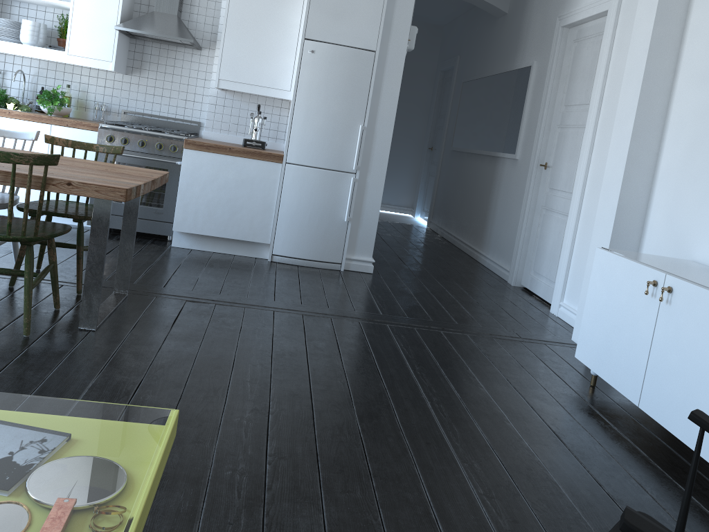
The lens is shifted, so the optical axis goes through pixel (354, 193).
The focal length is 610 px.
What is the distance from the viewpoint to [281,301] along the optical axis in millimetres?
3891

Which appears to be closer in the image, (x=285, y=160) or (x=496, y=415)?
(x=496, y=415)

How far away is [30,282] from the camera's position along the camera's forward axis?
8.94ft

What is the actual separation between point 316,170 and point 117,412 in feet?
13.4

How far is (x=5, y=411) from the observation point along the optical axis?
280 inches

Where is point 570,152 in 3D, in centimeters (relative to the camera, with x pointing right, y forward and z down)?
(178, 502, -34)

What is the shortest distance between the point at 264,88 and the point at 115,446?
542 centimetres

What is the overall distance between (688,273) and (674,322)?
1.18 metres

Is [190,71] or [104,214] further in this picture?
[190,71]

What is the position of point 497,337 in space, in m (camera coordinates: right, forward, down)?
(0.90, 3.85, 0.91)

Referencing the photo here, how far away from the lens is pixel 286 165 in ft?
16.1

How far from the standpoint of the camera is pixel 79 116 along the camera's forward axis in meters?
5.48

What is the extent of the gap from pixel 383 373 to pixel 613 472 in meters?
1.07

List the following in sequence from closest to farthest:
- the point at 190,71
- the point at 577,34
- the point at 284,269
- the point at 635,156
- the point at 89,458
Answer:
the point at 635,156 < the point at 284,269 < the point at 577,34 < the point at 190,71 < the point at 89,458

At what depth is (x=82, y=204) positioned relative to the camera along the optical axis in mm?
3703

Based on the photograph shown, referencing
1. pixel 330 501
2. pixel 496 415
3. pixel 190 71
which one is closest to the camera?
pixel 330 501

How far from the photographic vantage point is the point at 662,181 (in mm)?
3680

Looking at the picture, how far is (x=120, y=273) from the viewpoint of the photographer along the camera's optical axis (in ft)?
11.4

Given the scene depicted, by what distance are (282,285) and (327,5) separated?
2.22m

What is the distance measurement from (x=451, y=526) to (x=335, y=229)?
3.27 meters

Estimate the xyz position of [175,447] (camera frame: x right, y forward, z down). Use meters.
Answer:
(-0.59, 2.01, 0.84)

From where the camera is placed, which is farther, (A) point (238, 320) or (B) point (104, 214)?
(A) point (238, 320)

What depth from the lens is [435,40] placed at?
982 cm
